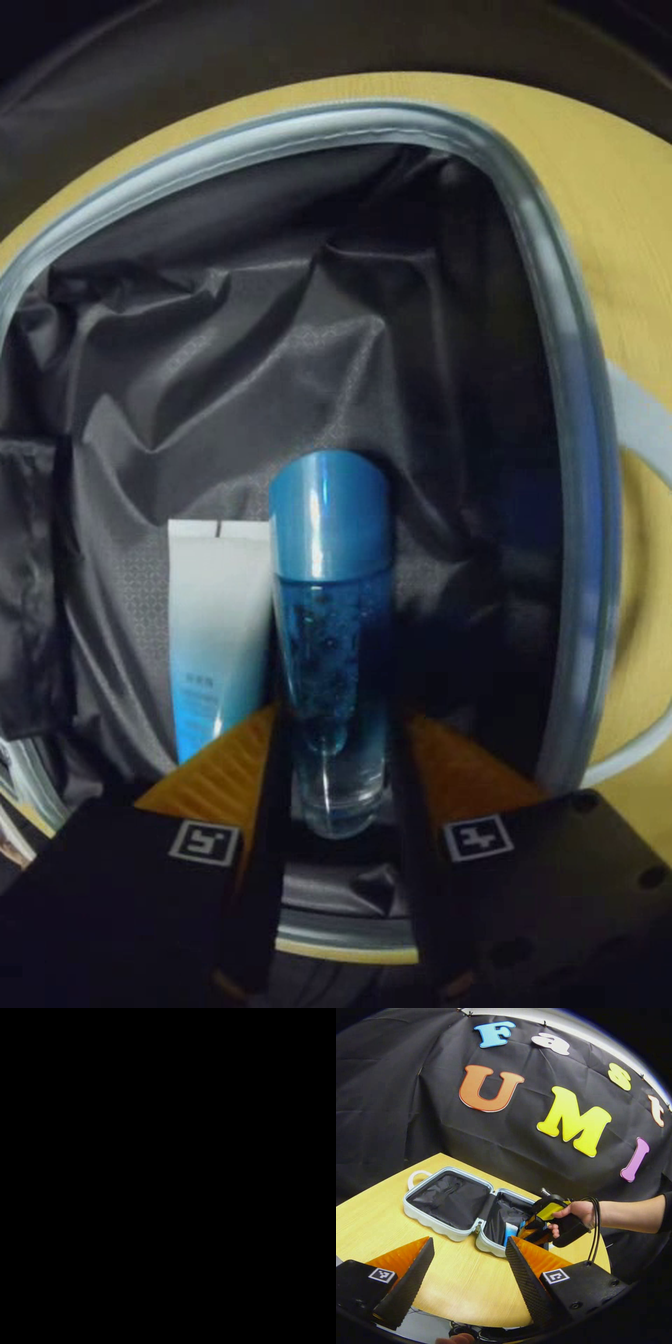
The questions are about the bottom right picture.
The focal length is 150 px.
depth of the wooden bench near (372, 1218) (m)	0.270
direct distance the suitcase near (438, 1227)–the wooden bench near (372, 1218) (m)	0.195
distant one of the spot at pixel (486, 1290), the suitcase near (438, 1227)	suitcase near (438, 1227)
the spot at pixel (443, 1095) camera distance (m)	0.626
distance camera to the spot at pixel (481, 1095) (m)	0.637
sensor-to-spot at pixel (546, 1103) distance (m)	0.615
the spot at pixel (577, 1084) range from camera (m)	0.549
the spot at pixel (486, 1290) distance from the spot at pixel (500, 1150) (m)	0.659
